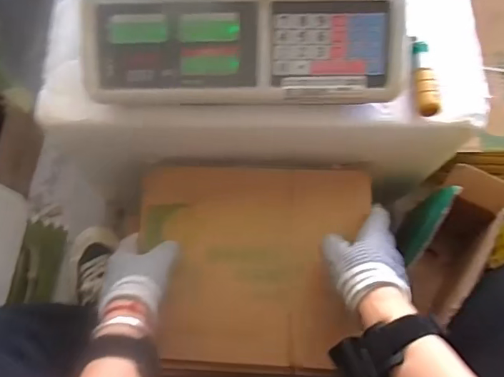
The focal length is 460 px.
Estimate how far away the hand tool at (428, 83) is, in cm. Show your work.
Edge pixels: (420, 40), (429, 117)
True span across the view ≈ 8.3 cm
Span in the image = √((429 − 420)² + (117 − 40)²) = 78 px
Depth = focal length × true span ÷ span in the image = 460 × 8.3 ÷ 78 = 48.9 cm
